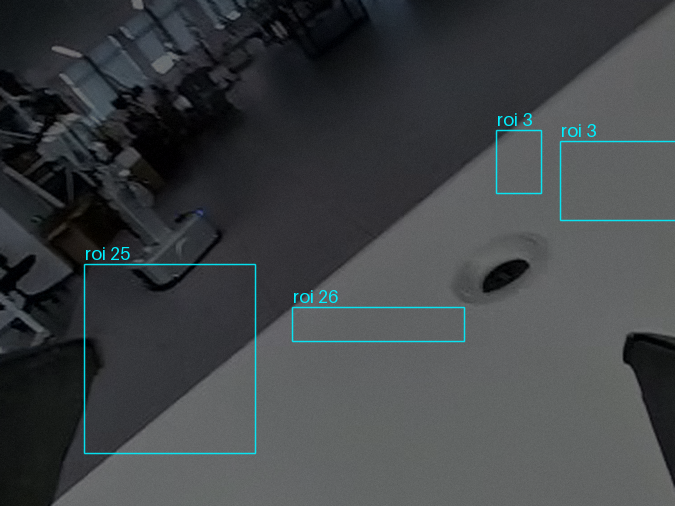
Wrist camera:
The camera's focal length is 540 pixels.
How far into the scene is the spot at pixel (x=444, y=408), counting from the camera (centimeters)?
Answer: 26.4
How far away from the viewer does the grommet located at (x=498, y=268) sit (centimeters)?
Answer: 32.8
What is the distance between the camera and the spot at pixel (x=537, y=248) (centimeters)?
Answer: 31.9
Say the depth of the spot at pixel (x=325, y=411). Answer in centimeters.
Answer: 32.0
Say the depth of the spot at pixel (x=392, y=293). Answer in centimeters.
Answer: 37.8
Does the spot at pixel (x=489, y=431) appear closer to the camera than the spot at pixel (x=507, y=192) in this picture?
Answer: Yes.
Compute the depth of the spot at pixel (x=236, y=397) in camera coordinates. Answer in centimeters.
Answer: 39.7
